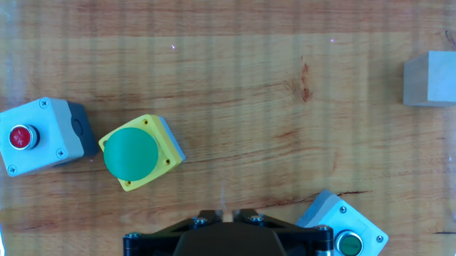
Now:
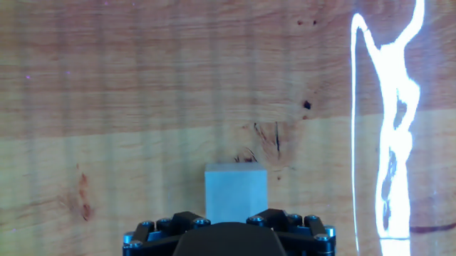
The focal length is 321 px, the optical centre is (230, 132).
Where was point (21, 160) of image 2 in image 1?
[260, 50]
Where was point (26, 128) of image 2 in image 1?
[265, 26]
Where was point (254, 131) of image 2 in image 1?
[445, 38]
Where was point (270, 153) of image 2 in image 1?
out of view
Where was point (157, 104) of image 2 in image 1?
[367, 11]
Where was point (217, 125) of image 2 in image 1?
[415, 31]
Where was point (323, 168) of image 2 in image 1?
out of view
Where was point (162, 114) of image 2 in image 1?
[370, 19]
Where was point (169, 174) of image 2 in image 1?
[373, 68]
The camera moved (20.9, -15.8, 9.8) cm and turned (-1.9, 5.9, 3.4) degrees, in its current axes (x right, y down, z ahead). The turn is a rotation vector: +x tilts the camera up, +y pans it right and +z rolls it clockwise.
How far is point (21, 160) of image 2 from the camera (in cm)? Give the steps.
In image 1: (260, 50)
Lens distortion: small
Corrected for the turn = (260, 50) rotated by (1.9, -5.9, -3.4) degrees = (222, 38)
Disparity in x = 222 - 21 = 201 px
Pixels from centre = 222 - 230 = -8 px
Depth = (focal length · move right - pixels from centre · move ahead) / disparity = (321 · 20.9 - (-8) · 9.8) / 201 = (6708.9 - (-78.4)) / 201 = 6787.3 / 201 = 33.8 cm
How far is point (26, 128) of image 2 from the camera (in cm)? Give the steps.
In image 1: (265, 26)
Lens distortion: small
Corrected for the turn = (265, 26) rotated by (1.9, -5.9, -3.4) degrees = (225, 14)
Disparity in x = 225 - 26 = 199 px
Pixels from centre = 225 - 230 = -5 px
Depth = (focal length · move right - pixels from centre · move ahead) / disparity = (321 · 20.9 - (-5) · 9.8) / 199 = (6708.9 - (-49)) / 199 = 6757.9 / 199 = 34.0 cm
